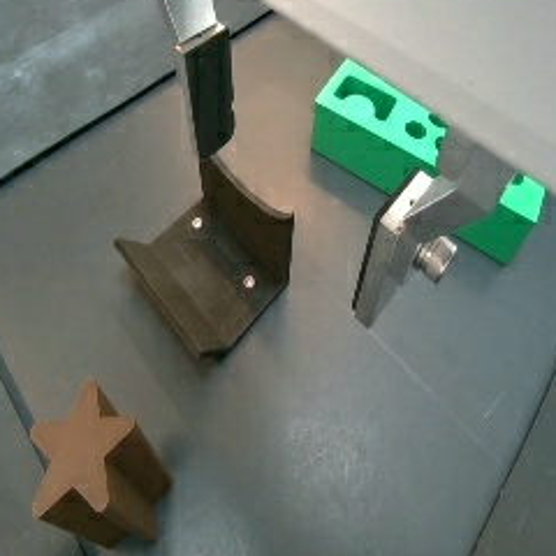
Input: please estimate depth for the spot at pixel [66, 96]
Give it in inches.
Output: 16.4 inches
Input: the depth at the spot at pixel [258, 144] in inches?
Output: 17.1 inches
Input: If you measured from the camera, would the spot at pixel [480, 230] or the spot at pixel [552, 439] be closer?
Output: the spot at pixel [552, 439]
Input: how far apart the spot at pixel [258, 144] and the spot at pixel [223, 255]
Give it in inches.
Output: 5.4 inches
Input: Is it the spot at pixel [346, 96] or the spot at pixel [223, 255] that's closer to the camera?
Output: the spot at pixel [223, 255]
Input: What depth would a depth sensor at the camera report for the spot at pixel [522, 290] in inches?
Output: 13.9 inches
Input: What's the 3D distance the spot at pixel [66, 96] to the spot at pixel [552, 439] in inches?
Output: 21.3 inches
